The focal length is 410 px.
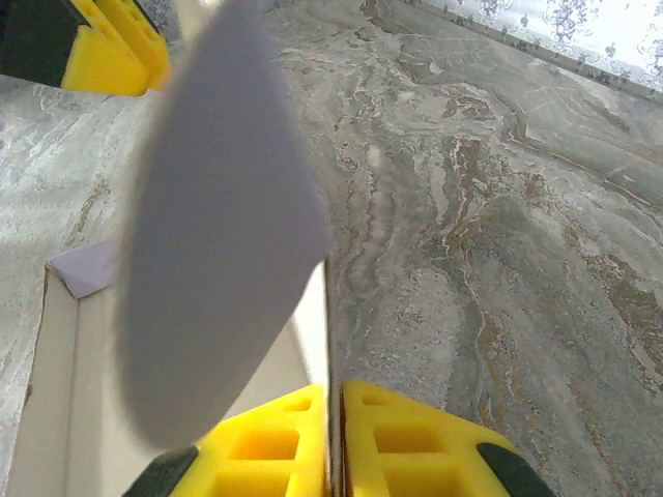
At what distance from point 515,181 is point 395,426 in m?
0.306

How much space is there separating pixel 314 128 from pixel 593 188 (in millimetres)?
256

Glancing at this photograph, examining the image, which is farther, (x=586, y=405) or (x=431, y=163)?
(x=431, y=163)

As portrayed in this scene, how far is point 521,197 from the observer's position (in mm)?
318

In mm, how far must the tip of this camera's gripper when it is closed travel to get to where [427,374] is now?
153

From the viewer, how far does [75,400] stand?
23.6cm

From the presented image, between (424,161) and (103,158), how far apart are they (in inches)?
12.86

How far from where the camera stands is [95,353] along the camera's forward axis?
10.10 inches

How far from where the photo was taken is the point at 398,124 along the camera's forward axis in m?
0.402

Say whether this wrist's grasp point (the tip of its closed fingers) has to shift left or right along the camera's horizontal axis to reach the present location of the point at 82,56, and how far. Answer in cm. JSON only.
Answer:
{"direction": "left", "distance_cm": 12.5}

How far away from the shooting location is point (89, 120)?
47.8cm

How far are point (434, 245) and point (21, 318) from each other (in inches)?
11.98

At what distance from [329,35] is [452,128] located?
0.930 feet

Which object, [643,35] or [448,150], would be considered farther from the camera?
[643,35]

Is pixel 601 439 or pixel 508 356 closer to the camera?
pixel 601 439

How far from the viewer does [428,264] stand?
0.932ft

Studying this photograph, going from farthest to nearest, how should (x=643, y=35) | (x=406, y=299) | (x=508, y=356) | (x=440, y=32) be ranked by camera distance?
(x=440, y=32)
(x=643, y=35)
(x=406, y=299)
(x=508, y=356)

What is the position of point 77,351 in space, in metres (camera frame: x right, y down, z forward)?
(-0.164, 0.066, 0.257)

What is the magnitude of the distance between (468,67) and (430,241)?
27.8 cm

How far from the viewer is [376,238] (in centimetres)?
30.5

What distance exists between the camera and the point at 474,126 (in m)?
0.387

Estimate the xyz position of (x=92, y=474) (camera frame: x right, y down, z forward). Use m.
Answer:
(-0.126, 0.119, 0.210)

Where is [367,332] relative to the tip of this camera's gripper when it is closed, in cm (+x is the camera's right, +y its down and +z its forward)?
(2.0, 1.7, 16.0)

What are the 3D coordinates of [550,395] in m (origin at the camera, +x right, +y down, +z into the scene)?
(0.118, 0.079, 0.217)

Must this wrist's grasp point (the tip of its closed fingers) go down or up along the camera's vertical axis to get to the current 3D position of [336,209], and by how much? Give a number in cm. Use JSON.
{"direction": "up", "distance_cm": 6.7}

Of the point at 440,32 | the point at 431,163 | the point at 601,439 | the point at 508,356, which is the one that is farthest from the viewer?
the point at 440,32

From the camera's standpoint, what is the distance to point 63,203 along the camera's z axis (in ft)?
1.233
